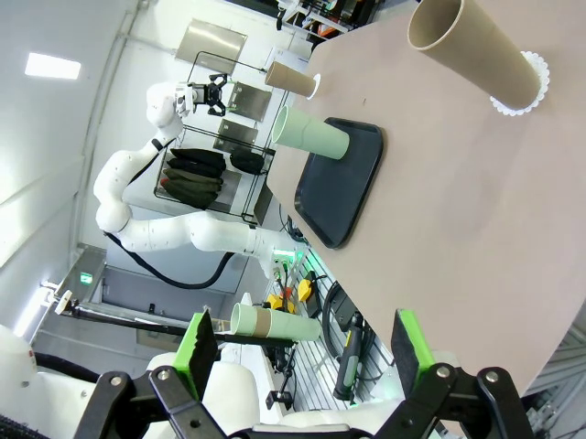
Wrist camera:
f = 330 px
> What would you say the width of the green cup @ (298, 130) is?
That'd be about 7.2 centimetres.
